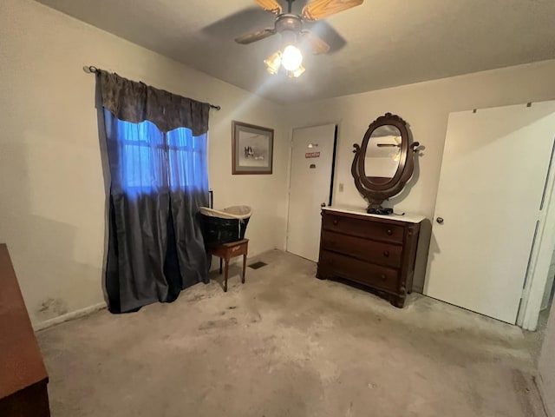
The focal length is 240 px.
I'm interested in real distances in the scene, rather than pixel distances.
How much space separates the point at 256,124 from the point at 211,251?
1810 millimetres

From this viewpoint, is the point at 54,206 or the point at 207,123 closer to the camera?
the point at 54,206

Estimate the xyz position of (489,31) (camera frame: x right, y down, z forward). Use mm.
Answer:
(1480, -1232, 1704)

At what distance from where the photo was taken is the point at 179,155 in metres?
2.47

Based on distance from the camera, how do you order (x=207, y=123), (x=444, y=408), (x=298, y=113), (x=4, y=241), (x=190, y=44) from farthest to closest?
(x=298, y=113)
(x=207, y=123)
(x=190, y=44)
(x=4, y=241)
(x=444, y=408)

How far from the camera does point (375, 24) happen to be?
1.70 metres

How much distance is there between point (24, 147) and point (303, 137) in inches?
116

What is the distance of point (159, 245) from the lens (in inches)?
91.9

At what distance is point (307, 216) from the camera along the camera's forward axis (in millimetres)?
3691

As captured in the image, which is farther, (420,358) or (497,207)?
(497,207)

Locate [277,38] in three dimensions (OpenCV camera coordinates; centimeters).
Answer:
(0, -135, 195)

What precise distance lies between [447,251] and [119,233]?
3159 millimetres

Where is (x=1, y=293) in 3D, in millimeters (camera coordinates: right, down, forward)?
(-1156, 354, 1021)

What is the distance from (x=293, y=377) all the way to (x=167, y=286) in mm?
1483

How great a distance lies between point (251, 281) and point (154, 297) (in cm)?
101

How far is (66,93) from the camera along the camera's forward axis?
72.4 inches

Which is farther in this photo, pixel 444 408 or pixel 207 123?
pixel 207 123

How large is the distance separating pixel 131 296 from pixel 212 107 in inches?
83.2

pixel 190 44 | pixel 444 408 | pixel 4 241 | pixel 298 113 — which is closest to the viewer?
pixel 444 408

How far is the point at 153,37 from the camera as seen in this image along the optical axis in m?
2.02

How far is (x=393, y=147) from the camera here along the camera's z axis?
277cm

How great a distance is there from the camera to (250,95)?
3232 mm

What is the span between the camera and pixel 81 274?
6.77 ft
